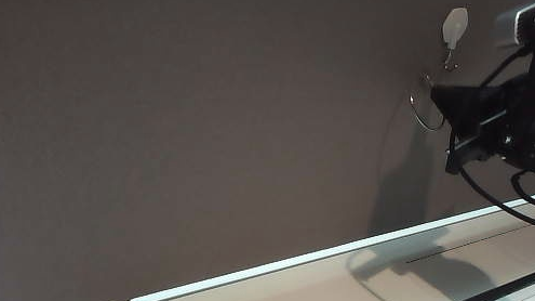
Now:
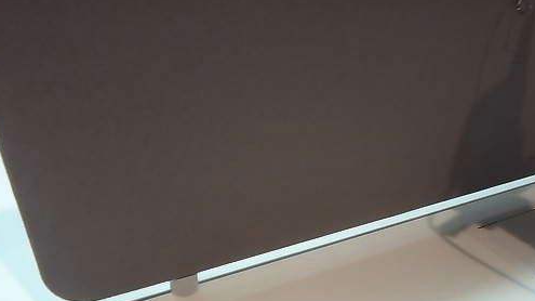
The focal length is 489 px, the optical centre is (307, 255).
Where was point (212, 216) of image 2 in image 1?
[148, 244]
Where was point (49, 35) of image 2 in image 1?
out of view
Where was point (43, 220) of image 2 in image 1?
out of view
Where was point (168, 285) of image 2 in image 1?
out of view
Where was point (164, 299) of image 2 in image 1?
out of view
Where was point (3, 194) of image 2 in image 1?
out of view
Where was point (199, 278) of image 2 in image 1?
out of view
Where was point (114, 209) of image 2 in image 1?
[46, 236]
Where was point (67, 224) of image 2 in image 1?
out of view
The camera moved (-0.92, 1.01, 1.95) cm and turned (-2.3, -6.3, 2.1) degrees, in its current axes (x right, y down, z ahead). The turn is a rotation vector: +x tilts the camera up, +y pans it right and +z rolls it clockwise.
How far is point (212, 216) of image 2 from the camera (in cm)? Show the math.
Same point in image 1: (148, 244)
Lens distortion: small
With the camera's turn undone = (148, 244) rotated by (2.3, 6.3, -2.1) degrees = (205, 230)
Parallax in y = 230 - 216 = 14 px
Pixels from centre = 230 - 255 = -25 px
Depth = (focal length * move down - pixels from centre * move ahead) / parallax = (489 * 1.01 - (-25) * 1.95) / 14 = (493.89 - (-48.75)) / 14 = 542.64 / 14 = 38.8 cm
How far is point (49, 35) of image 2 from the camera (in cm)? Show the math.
Same point in image 1: out of view, so can't triangulate
Depth by eye ~ 25.9 cm
